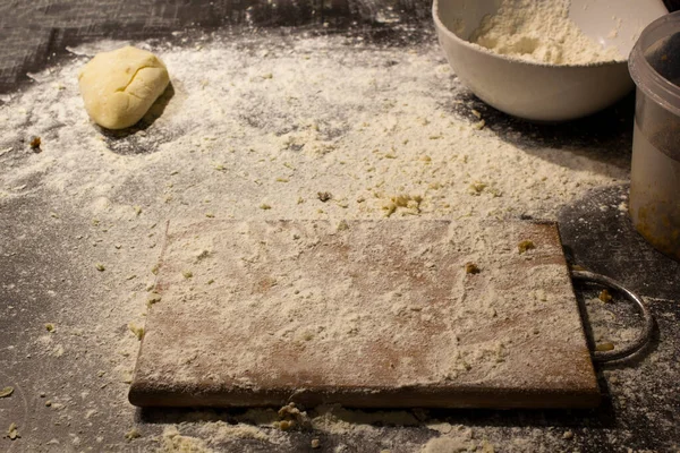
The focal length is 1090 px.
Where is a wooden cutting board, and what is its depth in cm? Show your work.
Position in the image: (364, 318)
Opposite edges: (150, 315), (578, 318)
Span in pixels = sqrt((578 - 150)**2 + (318 - 315)**2) = 428 px
Actual span ~ 27.2 cm
Depth = focal length * actual span / span in pixels = 1090 * 27.2 / 428 = 69.3 cm
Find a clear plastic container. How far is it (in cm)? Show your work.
Position in the image: (656, 136)
Opposite edges: (659, 249), (661, 18)
Span in pixels = sqrt((661 - 659)**2 + (249 - 18)**2) = 231 px
Actual span ~ 15.6 cm
Depth = focal length * actual span / span in pixels = 1090 * 15.6 / 231 = 73.6 cm
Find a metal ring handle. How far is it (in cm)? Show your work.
Position in the image: (629, 297)
Opposite edges: (600, 274), (636, 351)
Span in pixels = sqrt((636 - 600)**2 + (351 - 274)**2) = 85 px
Actual span ~ 5.4 cm
Depth = focal length * actual span / span in pixels = 1090 * 5.4 / 85 = 69.2 cm
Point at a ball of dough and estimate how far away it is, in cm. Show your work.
Position in the image: (121, 86)
Opposite edges: (85, 109), (161, 61)
Span in pixels = sqrt((161 - 85)**2 + (109 - 61)**2) = 90 px
Actual span ~ 7.3 cm
Depth = focal length * actual span / span in pixels = 1090 * 7.3 / 90 = 88.4 cm
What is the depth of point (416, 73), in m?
0.954
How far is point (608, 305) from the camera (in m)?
0.726
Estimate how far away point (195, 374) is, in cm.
66.6
